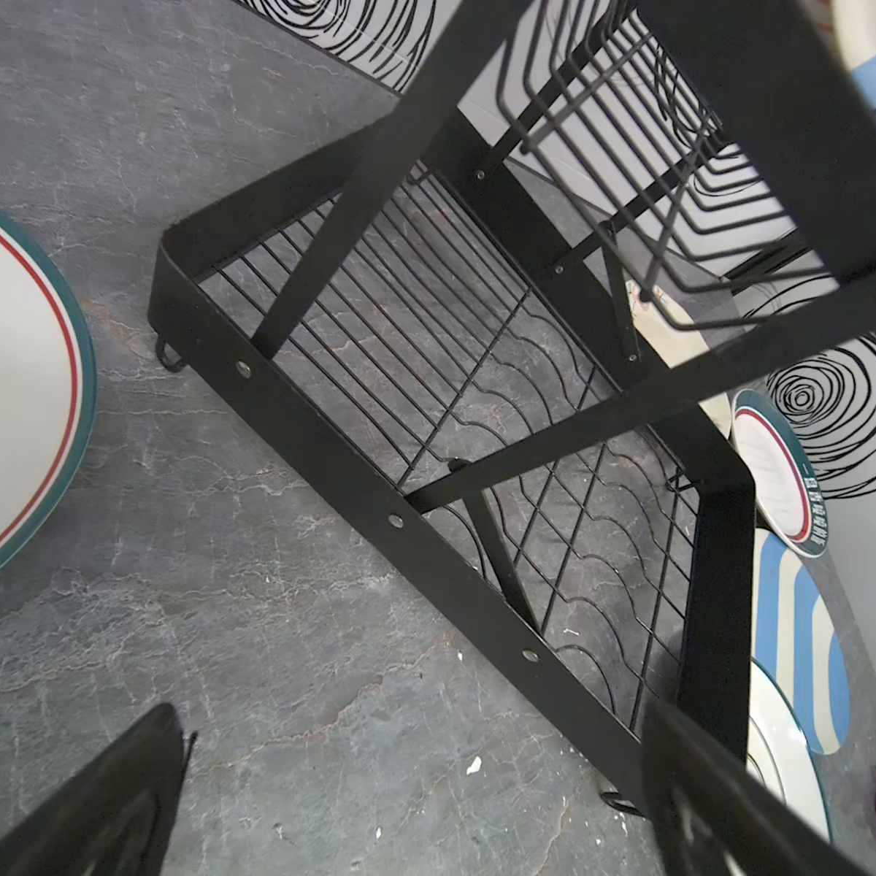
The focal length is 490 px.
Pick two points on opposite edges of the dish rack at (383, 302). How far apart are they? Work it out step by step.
Physical span ≈ 22.0 cm
Opposite edges: (389, 560), (861, 99)
Span in the image = √((861 - 389)² + (560 - 99)²) = 660 px
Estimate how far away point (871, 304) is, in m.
0.102
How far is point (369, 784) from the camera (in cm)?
24.3
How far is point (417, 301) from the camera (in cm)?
36.0
